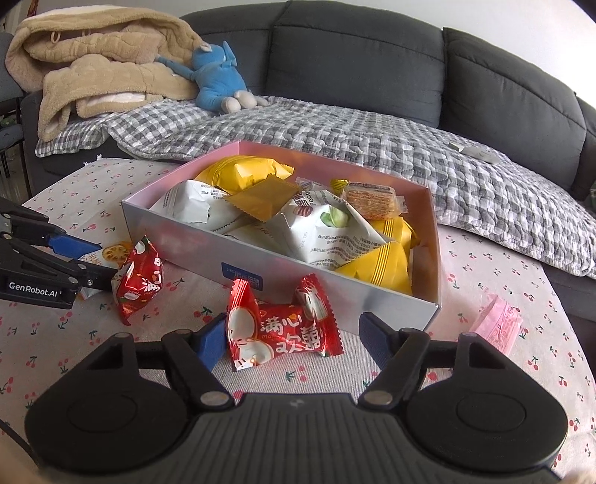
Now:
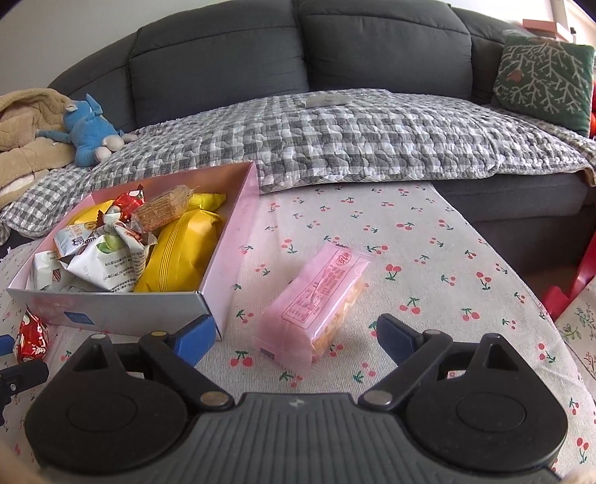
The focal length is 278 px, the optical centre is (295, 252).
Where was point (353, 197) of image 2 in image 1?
[491, 255]
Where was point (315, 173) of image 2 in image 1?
[469, 221]
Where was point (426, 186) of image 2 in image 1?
[538, 266]
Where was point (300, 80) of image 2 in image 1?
[434, 115]
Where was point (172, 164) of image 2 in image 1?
[336, 151]
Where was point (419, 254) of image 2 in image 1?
[538, 324]
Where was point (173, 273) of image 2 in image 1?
[390, 274]
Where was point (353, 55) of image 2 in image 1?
[488, 112]
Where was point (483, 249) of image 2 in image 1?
[572, 335]
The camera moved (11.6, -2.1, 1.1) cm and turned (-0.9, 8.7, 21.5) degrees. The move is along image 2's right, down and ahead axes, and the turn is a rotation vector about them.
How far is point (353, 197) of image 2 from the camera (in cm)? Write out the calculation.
Same point in image 1: (491, 255)
Lens distortion: too large to triangulate
Depth ~ 29.8 cm
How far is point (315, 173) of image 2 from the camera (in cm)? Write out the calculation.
Same point in image 1: (469, 221)
Lens distortion: too large to triangulate
Depth ~ 30.5 cm
